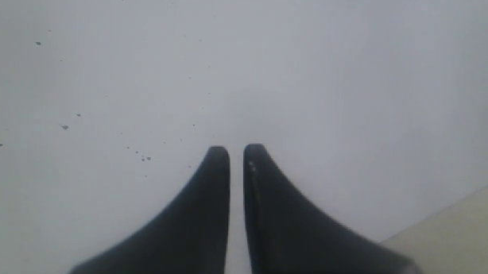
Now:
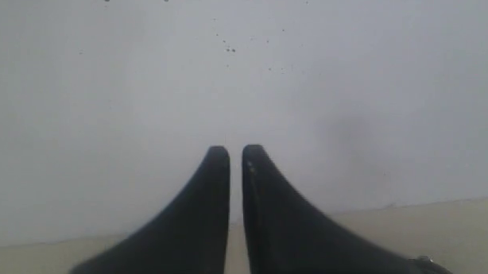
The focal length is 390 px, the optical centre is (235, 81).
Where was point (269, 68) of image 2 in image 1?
[189, 165]
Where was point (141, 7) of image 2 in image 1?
[39, 142]
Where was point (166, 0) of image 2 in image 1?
[65, 127]
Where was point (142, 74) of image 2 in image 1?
[55, 210]
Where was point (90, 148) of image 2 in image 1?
out of view
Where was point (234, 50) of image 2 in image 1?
[149, 158]
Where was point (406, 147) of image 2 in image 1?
[334, 201]
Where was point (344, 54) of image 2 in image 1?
[256, 132]
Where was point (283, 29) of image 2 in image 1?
[193, 125]
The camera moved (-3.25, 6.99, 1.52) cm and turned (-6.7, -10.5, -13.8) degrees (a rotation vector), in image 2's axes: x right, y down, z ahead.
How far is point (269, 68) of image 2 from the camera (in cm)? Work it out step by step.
Same point in image 1: (189, 165)
Lens distortion: small
With the camera's turn undone = (189, 165) rotated by (6.7, 10.5, 13.8) degrees = (247, 114)
Disparity in y = 114 − 68 = 46 px
Pixels from centre = 114 − 81 = 33 px
Depth = (focal length × move down − pixels from centre × move ahead) / disparity = (390 × 6.99 − 33 × 1.52) / 46 = (2726.1 − 50.16) / 46 = 2675.94 / 46 = 58.2 cm
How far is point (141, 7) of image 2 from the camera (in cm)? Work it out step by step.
Same point in image 1: (39, 142)
Lens distortion: small
With the camera's turn undone = (39, 142) rotated by (6.7, 10.5, 13.8) degrees = (119, 57)
Disparity in y = 57 − 7 = 50 px
Pixels from centre = 57 − 81 = -24 px
Depth = (focal length × move down − pixels from centre × move ahead) / disparity = (390 × 6.99 − (-24) × 1.52) / 50 = (2726.1 − (-36.48)) / 50 = 2762.58 / 50 = 55.3 cm
